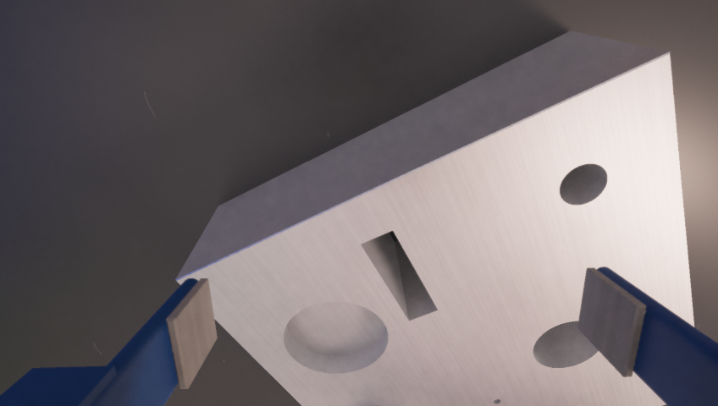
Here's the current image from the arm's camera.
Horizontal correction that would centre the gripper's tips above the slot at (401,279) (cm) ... 3.6 centimeters
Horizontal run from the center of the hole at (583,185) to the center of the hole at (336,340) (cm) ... 13.3 centimeters
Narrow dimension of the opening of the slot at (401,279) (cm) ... 1.5 centimeters
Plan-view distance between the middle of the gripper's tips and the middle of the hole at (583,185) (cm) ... 8.0 centimeters
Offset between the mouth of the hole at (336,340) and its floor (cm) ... 1.1 centimeters
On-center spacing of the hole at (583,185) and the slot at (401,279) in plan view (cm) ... 8.4 centimeters
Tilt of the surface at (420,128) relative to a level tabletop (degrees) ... 90 degrees
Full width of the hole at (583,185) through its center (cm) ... 1.9 centimeters
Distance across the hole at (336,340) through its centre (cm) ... 5.3 centimeters
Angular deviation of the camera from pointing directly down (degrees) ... 30 degrees
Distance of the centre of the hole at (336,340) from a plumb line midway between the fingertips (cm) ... 7.7 centimeters
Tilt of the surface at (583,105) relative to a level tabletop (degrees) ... 0 degrees
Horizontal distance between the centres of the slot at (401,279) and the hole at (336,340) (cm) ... 5.0 centimeters
